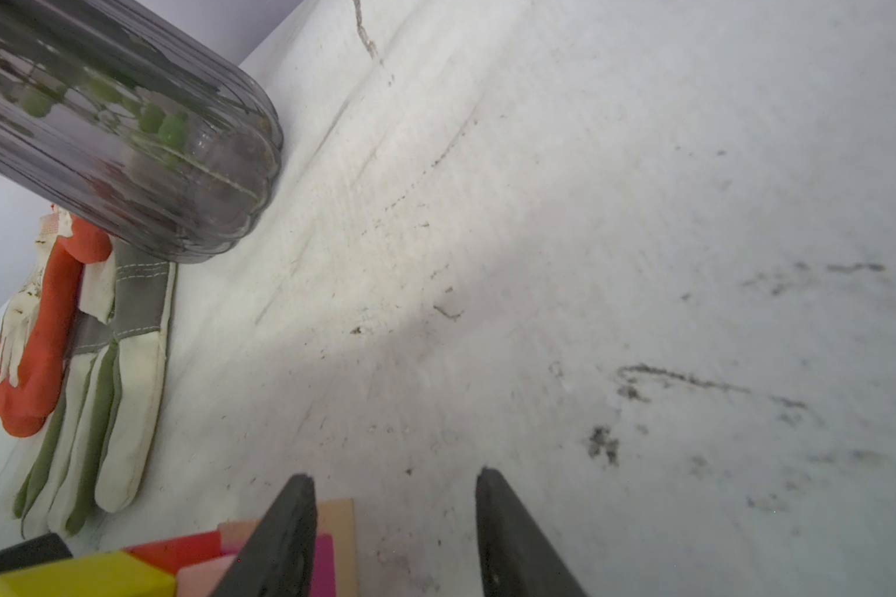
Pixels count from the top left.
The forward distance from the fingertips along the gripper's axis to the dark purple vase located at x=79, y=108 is nine centimetres.
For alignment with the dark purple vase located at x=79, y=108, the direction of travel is left.
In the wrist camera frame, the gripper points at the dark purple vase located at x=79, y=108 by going up.
